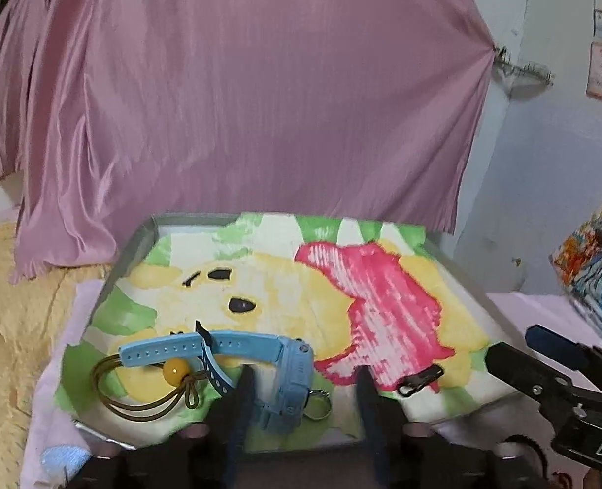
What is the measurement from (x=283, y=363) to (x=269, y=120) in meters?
0.854

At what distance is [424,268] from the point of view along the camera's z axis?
35.4cm

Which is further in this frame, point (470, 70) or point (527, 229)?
point (527, 229)

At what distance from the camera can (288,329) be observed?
0.231m

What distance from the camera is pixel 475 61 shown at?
0.904 meters

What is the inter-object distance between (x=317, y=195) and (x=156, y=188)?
51.5 centimetres

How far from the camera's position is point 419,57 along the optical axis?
0.874 m

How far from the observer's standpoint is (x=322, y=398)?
17.5 cm

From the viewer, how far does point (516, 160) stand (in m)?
1.084

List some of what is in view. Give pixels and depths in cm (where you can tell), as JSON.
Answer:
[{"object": "blue watch", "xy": [281, 373], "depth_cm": 14.5}, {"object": "yellow bead", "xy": [176, 371], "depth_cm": 15.1}, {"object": "printed tray", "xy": [262, 445]}, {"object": "small ring", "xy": [318, 404]}]

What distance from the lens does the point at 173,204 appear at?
2.703ft

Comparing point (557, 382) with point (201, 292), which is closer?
point (557, 382)

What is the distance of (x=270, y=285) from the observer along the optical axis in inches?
10.95

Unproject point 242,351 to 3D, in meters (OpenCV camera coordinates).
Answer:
(-0.037, 0.065, 0.176)

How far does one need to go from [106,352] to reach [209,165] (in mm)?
785

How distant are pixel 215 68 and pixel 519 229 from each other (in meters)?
1.302

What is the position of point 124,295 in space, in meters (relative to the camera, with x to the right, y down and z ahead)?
(-0.140, 0.035, 0.208)

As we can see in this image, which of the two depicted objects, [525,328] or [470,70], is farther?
[470,70]
